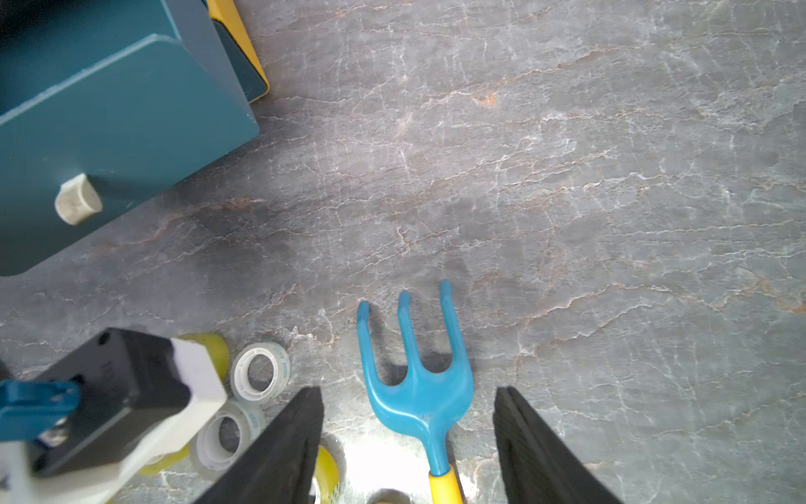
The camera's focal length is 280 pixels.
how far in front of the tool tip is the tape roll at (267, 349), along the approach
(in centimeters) 9.7 cm.
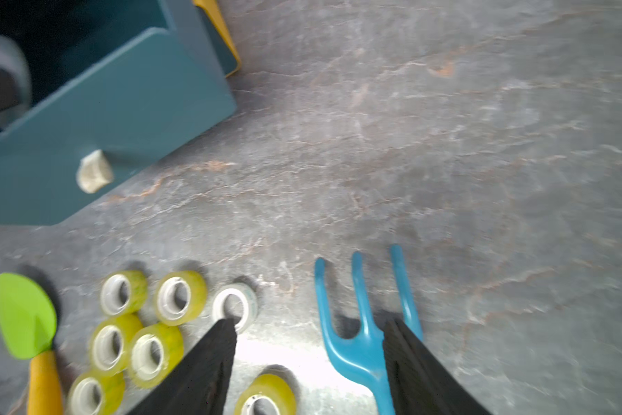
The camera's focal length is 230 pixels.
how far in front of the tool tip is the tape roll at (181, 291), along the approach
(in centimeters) 10.9 cm.
